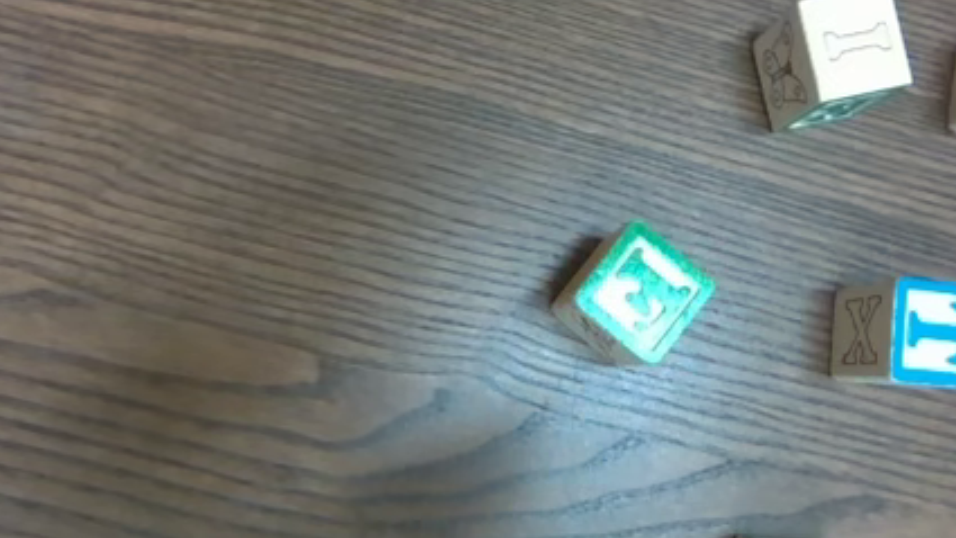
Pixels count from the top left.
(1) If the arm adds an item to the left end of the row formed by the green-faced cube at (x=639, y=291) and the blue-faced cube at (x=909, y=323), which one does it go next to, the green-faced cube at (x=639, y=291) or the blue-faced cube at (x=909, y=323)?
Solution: the green-faced cube
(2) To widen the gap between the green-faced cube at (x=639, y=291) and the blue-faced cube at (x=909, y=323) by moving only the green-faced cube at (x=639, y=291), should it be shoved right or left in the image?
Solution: left
